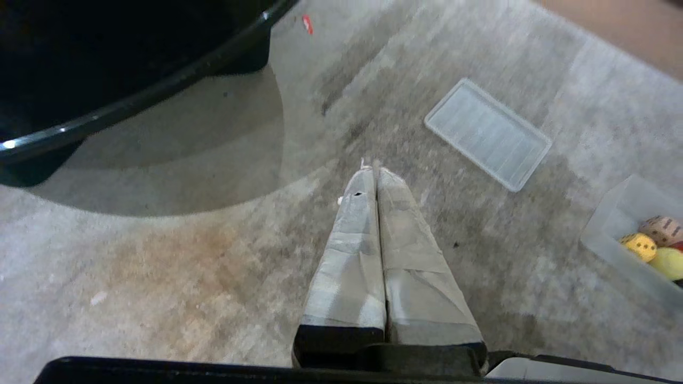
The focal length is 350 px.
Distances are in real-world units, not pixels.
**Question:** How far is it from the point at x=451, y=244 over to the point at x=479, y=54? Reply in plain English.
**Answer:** Just about 53 centimetres.

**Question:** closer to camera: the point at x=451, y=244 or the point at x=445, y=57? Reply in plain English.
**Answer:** Going with the point at x=451, y=244.

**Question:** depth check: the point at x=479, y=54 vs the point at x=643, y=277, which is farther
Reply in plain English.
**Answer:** It would be the point at x=479, y=54.

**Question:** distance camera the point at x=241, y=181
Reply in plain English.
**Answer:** Around 72 centimetres.

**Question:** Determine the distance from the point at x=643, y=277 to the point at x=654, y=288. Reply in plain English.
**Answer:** Looks like 3 centimetres.

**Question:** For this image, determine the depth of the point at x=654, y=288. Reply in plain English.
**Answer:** Its depth is about 70 centimetres.

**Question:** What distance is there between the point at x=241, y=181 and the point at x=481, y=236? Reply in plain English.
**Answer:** Somewhere around 51 centimetres.

